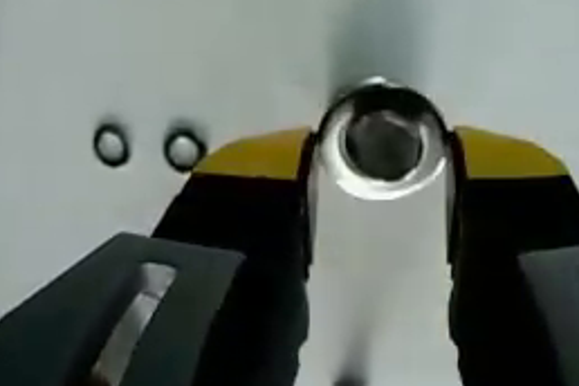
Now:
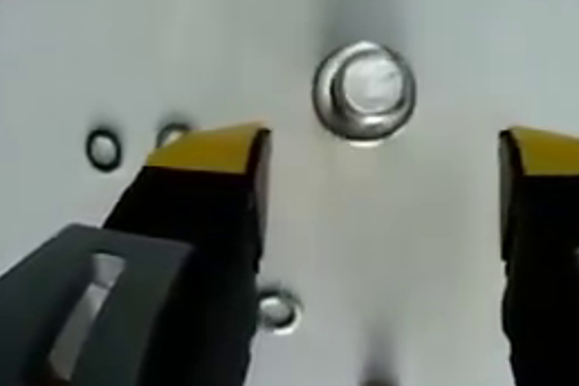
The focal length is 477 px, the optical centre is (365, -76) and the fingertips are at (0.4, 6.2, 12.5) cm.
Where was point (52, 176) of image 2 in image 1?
[60, 170]
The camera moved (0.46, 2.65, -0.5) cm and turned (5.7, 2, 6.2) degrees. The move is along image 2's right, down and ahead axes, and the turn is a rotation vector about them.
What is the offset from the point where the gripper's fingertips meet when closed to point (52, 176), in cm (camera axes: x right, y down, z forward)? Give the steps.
Same point in image 1: (60, 170)
Lens distortion: too large to triangulate
Depth ≈ 15.0 cm
Right of the camera ≈ -13.4 cm
Down from the camera ≈ 10.8 cm
Offset = (right, down, depth) - fingertips = (-13.4, 10.8, 15.0) - (0.4, 6.2, 12.5) = (-13.8, 4.6, 2.5) cm
Between the fingers? no
